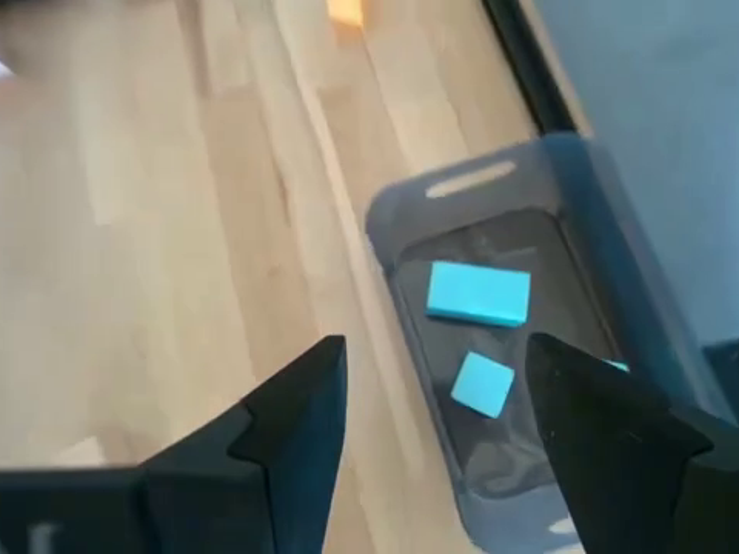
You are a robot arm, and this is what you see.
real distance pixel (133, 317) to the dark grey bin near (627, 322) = 0.34 m
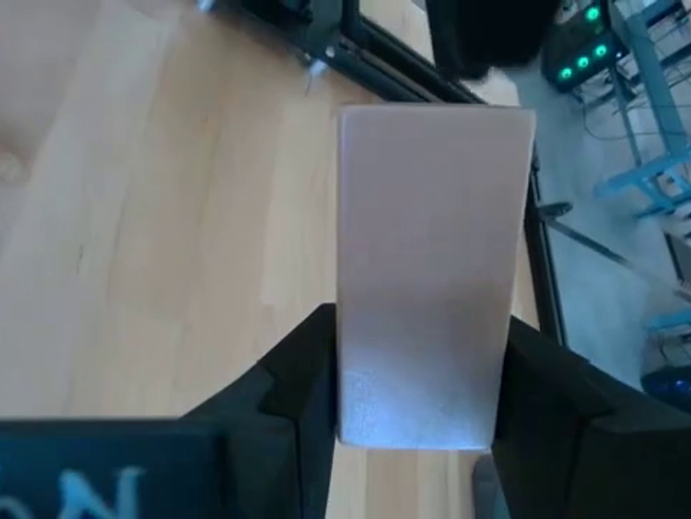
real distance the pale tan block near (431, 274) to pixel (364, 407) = 0.03 m
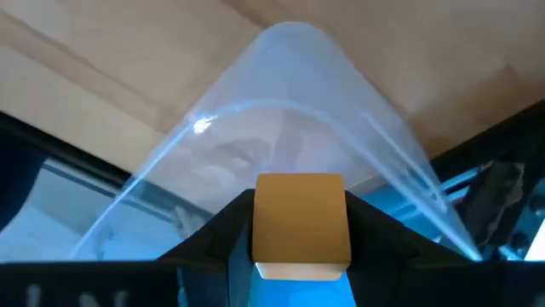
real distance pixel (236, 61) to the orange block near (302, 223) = 0.10 m
